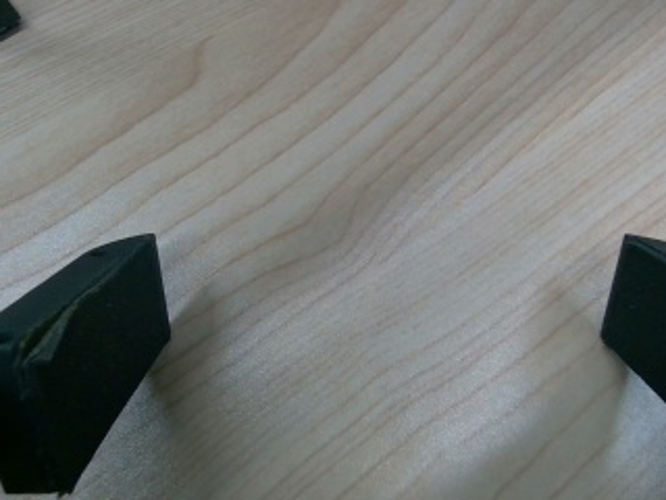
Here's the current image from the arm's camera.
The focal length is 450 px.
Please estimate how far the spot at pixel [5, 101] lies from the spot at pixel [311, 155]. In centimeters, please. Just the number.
6.3
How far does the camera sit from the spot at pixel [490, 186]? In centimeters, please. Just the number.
8.1
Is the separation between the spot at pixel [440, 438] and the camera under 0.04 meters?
no
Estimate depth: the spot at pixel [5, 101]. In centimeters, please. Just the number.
9.2
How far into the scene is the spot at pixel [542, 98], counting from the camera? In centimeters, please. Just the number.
8.9
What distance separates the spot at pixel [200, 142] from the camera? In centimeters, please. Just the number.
8.7
